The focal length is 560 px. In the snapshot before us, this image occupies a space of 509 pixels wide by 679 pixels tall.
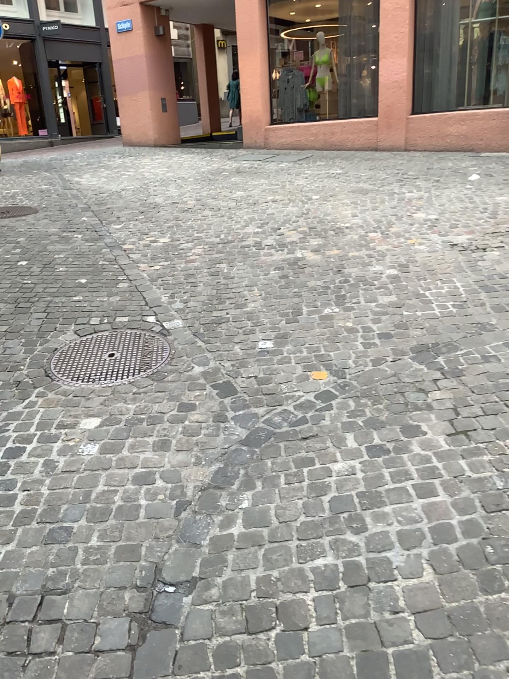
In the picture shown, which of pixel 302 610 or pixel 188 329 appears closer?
pixel 302 610

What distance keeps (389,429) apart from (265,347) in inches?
42.6

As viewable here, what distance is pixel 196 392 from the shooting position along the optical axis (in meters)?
2.93

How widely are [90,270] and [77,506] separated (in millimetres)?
2899

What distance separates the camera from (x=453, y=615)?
160cm

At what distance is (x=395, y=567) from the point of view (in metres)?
1.77

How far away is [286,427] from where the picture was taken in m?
2.58

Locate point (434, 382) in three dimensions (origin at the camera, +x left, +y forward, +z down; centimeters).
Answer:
(-89, 278, 25)

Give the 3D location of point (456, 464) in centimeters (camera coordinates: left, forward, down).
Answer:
(-77, 215, 50)

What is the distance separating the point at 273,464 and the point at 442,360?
3.89ft

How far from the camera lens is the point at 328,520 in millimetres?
1988

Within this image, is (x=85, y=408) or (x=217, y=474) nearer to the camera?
(x=217, y=474)

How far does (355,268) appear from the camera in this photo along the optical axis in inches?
173

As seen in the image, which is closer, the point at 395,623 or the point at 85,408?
the point at 395,623

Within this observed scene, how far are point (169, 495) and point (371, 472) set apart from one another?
2.60 feet

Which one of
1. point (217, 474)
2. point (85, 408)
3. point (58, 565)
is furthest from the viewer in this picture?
point (85, 408)

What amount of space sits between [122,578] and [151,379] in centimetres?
135

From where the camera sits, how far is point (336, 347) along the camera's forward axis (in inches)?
128

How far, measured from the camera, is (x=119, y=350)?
3422 mm

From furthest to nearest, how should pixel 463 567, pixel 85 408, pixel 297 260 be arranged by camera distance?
pixel 297 260, pixel 85 408, pixel 463 567

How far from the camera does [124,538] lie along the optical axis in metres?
2.02

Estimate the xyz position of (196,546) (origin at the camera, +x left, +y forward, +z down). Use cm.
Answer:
(20, 197, 75)

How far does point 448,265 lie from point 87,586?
3.46 metres
